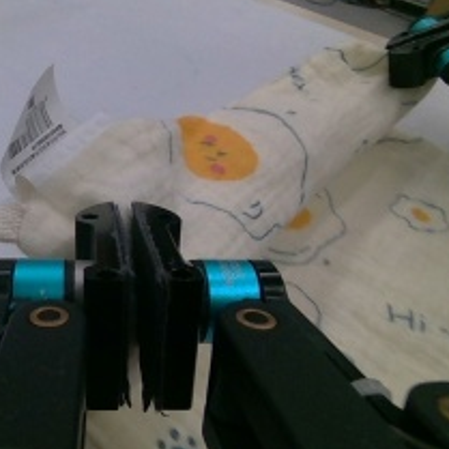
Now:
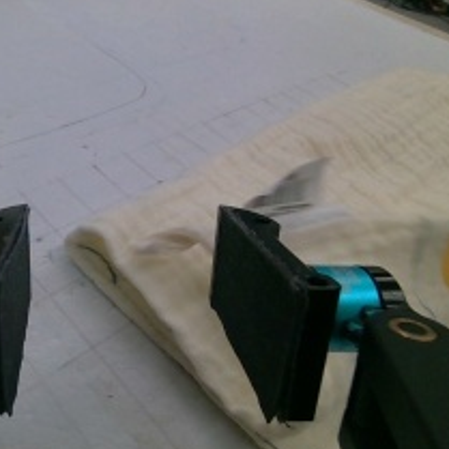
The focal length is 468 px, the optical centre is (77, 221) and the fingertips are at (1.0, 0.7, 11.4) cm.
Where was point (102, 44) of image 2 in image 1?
[46, 92]
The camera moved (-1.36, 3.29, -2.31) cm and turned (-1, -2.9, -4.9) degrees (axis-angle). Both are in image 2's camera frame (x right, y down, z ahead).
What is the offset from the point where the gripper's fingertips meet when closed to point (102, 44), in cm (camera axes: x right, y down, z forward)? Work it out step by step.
In image 1: (46, 92)
Lens distortion: small
Without the rotation = (46, 92) rotated by (1, 2.9, 4.9) degrees = (81, 82)
Parallax in y = 82 − 44 = 38 px
Pixels from centre = 82 − 221 = -139 px
Depth = (focal length × move down − pixels from centre × move ahead) ÷ parallax = (468 × 3.29 − (-139) × (-2.31)) ÷ 38 = (1539.72 − 321.09) ÷ 38 = 1218.63 ÷ 38 = 32.1 cm
Right of the camera = (x − centre x) × depth ÷ focal length = (102 − 77) × 32.1 ÷ 468 = 1.7 cm
Down from the camera = (y − centre y) × depth ÷ focal length = (44 − 221) × 32.1 ÷ 468 = -12.1 cm
Offset = (right, down, depth) − fingertips = (1.7, -12.1, 32.1) − (1.0, 0.7, 11.4) = (0.7, -12.8, 20.7) cm
If I closed now, would that point be between the fingertips? no
